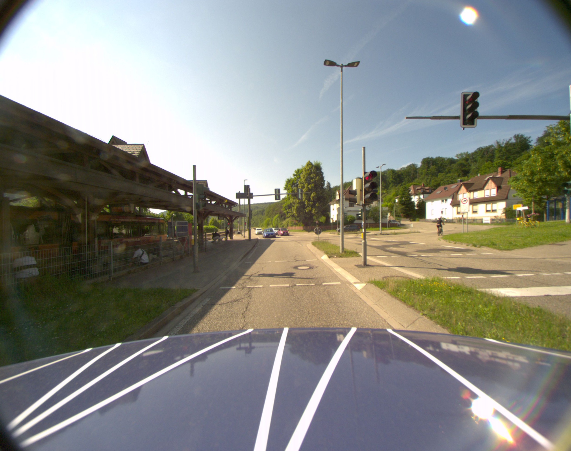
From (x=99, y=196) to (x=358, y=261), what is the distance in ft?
34.0

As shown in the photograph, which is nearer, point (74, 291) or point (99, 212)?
point (74, 291)

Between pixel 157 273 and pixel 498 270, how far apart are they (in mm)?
12546

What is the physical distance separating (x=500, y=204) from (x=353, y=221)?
28.8 m

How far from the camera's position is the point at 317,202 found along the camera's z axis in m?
48.1

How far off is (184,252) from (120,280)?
413cm

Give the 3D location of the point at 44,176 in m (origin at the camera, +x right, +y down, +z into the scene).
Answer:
(-5.27, -1.12, 4.36)

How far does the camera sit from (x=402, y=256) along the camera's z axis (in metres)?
10.5

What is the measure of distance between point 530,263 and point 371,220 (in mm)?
41694

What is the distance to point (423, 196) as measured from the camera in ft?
246

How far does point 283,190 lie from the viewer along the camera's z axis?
5448cm

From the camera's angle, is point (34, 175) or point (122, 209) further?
point (122, 209)

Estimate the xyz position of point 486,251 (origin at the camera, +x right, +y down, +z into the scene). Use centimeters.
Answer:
(1057, 125, 1063)

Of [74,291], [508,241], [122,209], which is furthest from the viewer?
[508,241]

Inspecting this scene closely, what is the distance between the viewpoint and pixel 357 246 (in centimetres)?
1607

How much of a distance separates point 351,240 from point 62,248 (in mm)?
24403

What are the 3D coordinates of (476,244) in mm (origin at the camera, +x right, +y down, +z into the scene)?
(12184, 1050, 12882)

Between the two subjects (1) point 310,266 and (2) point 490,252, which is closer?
(1) point 310,266

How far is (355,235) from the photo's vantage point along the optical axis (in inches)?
1259

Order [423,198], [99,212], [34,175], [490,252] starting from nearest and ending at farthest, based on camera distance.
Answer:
[34,175] → [99,212] → [490,252] → [423,198]

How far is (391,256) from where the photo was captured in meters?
10.5

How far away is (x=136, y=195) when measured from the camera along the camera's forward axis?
7.10 meters

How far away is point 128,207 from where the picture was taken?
31.4 feet
